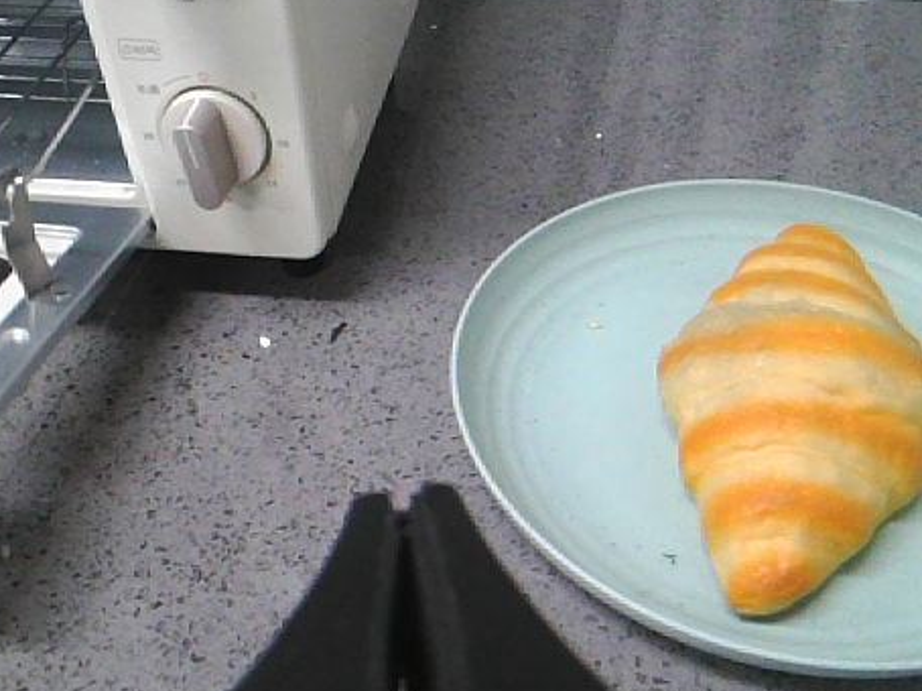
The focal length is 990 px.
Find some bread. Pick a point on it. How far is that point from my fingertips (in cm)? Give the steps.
Where the fingertips would meet: at (417, 563), depth ≈ 11.7 cm
Bread: at (813, 411), depth ≈ 27.3 cm
Ahead = object depth − fingertip depth = 27.3 − 11.7 = 15.6 cm
Right of the fingertips ≈ 10.9 cm
Down from the fingertips ≈ 0.0 cm
Straight-line distance = √(ahead² + right² + down²) = √(15.6² + 10.9² + 0.0²) = 19.0 cm
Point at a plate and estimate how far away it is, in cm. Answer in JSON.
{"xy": [569, 320], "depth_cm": 36.2}
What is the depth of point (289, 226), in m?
0.352
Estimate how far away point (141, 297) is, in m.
0.390
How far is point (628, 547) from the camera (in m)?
0.289
